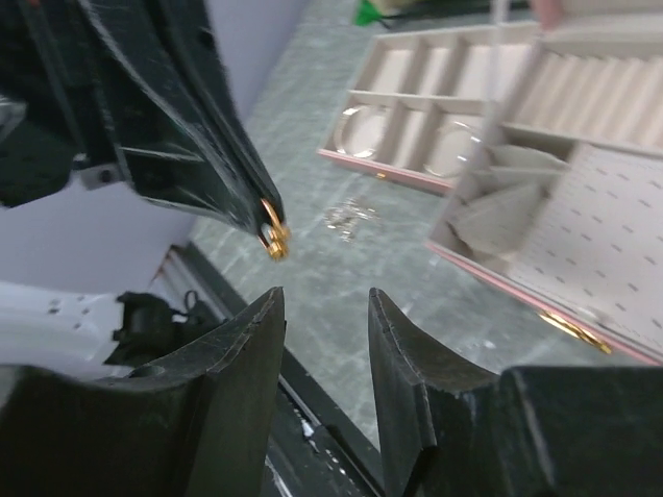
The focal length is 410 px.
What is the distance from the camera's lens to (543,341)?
0.975 feet

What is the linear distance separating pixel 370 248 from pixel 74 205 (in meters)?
0.533

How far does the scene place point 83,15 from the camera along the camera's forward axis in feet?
0.511

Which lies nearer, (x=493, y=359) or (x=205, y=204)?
(x=205, y=204)

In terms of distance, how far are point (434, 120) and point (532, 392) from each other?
427 mm

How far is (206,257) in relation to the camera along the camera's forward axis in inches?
27.43

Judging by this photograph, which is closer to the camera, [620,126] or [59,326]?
[620,126]

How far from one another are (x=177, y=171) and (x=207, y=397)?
13.9 centimetres

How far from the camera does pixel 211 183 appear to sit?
167mm

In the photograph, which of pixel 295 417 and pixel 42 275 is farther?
pixel 42 275

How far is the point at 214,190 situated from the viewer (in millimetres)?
167

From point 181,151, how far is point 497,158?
223mm

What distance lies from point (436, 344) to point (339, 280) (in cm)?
37.1

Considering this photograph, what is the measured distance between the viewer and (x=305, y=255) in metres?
0.515

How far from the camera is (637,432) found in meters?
0.030

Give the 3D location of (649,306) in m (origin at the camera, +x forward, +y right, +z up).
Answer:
(0.197, 0.157, -0.029)

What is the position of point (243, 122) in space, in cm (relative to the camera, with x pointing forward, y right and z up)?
(76.7, -16.4, 23.6)

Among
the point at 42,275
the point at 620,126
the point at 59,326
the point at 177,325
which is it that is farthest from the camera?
the point at 42,275

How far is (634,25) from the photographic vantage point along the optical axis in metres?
0.243

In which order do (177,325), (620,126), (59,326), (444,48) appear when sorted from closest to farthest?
(620,126) → (59,326) → (444,48) → (177,325)

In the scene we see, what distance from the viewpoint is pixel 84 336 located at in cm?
43.4

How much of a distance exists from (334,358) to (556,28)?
346 mm

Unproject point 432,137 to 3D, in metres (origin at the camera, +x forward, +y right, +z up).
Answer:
(0.424, 0.105, 0.116)
